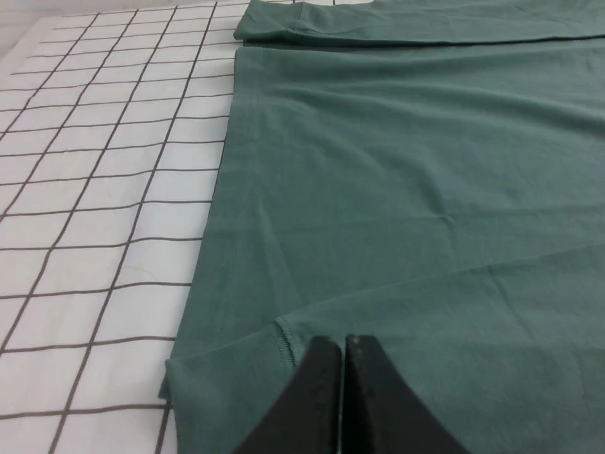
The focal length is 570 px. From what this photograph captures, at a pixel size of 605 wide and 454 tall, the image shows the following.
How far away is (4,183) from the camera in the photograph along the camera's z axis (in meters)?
0.422

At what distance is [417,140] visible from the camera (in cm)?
42.1

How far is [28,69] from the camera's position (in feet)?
1.898

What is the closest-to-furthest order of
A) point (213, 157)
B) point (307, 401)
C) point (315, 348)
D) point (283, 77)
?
point (307, 401), point (315, 348), point (213, 157), point (283, 77)

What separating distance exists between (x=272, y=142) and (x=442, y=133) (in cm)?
12.9

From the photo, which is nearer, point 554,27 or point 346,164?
point 346,164

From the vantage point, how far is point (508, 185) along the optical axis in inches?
14.44

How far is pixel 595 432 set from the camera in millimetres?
232

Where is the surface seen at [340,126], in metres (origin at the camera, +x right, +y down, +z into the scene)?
(0.030, -0.079, 0.447)

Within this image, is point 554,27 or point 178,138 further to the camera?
point 554,27

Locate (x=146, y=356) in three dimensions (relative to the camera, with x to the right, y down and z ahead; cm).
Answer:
(-7.7, 6.4, 28.7)

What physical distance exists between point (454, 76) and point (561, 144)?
0.125 m

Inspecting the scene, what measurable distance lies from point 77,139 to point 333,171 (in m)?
0.213

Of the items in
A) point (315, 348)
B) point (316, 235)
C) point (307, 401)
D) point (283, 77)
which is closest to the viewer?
point (307, 401)

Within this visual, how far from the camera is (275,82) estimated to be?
513mm

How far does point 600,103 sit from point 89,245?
38.0 cm

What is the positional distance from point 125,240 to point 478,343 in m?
0.219

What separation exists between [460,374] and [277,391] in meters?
0.085

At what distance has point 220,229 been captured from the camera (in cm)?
35.9

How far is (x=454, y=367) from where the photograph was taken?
0.863ft

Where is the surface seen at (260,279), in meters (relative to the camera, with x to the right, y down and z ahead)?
(-0.024, 0.030, 0.321)

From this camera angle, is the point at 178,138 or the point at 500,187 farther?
the point at 178,138

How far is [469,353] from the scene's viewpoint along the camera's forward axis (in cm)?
26.8
